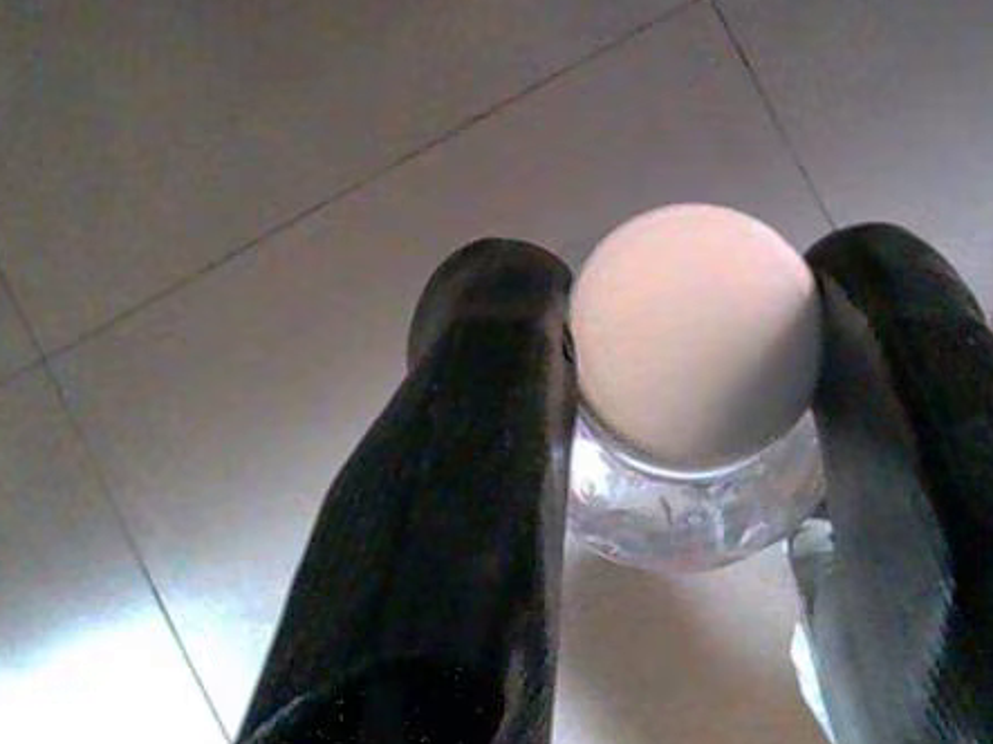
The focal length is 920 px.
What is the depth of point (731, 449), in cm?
8.6
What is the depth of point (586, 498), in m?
0.109
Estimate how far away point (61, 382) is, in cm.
70.4
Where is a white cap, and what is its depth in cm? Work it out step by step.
Location: (693, 299)
Edges: (679, 204), (716, 466)
Span in pixels = sqrt((716 - 679)^2 + (466 - 204)^2) = 265 px
Real span: about 2.6 cm
Distance from the camera = focal length * real span / span in pixels = 920 * 2.6 / 265 = 9.0 cm
